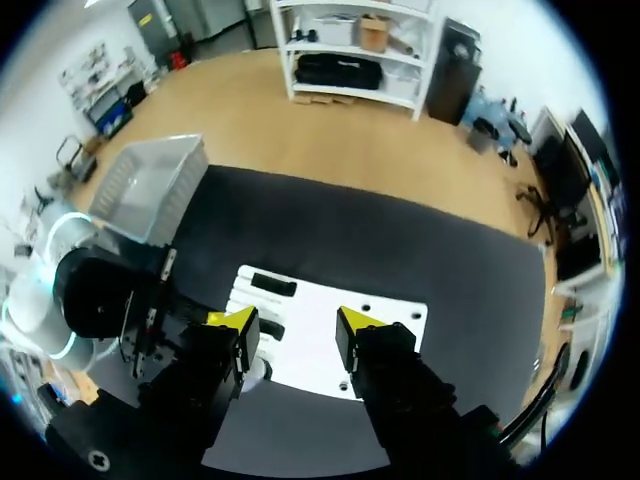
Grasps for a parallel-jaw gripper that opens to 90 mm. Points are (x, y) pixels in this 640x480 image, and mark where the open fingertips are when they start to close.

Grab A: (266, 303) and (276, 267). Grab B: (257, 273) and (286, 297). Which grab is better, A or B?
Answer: A

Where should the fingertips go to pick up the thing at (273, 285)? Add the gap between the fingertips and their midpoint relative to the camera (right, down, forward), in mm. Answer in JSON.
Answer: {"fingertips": [[272, 300], [280, 273]], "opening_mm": 42, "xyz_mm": [-43, 77, 296]}

